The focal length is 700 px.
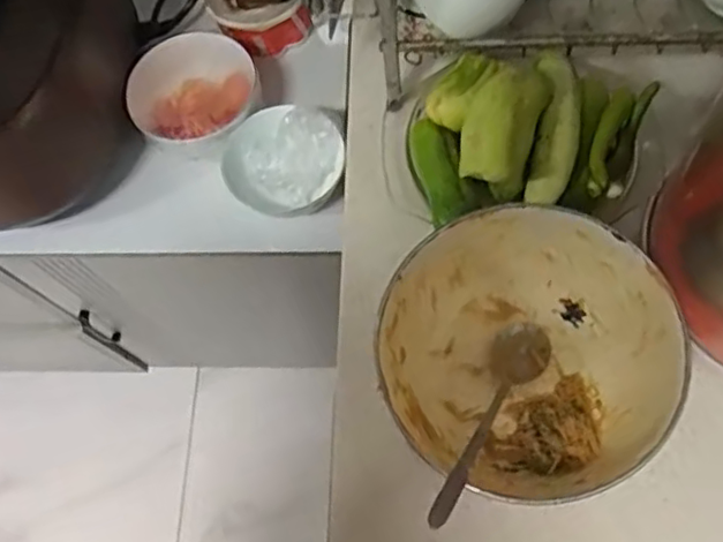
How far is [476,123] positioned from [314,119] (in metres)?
0.180

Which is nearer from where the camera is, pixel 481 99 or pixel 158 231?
pixel 481 99

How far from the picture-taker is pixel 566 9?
627 mm

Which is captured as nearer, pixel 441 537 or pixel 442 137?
pixel 441 537

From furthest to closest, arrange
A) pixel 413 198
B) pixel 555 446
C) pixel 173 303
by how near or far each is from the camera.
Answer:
pixel 173 303
pixel 413 198
pixel 555 446

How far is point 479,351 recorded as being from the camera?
543 millimetres

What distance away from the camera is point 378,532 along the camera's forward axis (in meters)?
0.507

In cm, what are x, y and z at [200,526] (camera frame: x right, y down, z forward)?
(-27.8, 44.1, 122.9)

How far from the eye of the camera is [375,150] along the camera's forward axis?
2.034 ft

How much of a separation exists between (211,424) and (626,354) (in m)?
0.894

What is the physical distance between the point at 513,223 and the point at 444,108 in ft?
0.340

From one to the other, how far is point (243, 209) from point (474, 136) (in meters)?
0.242

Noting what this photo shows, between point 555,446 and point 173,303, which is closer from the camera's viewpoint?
point 555,446

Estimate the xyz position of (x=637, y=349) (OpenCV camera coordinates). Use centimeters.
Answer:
(20.1, 5.7, 50.1)

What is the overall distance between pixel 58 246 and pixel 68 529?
0.739 metres

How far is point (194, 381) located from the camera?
1.256 m

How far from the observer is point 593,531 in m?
0.490

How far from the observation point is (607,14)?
2.053 ft

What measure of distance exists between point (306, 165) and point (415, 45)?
0.535 feet

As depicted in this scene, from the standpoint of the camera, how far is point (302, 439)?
1.233 meters

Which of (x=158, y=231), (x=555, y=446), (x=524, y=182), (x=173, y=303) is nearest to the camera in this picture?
(x=555, y=446)

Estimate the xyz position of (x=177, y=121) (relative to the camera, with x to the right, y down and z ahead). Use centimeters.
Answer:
(-16.9, -13.7, 65.4)

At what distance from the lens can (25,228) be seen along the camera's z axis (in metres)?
0.688
